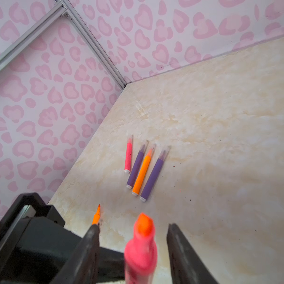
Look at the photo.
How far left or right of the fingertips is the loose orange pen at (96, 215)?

Left by 84 millimetres

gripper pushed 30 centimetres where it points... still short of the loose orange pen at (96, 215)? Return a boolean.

False

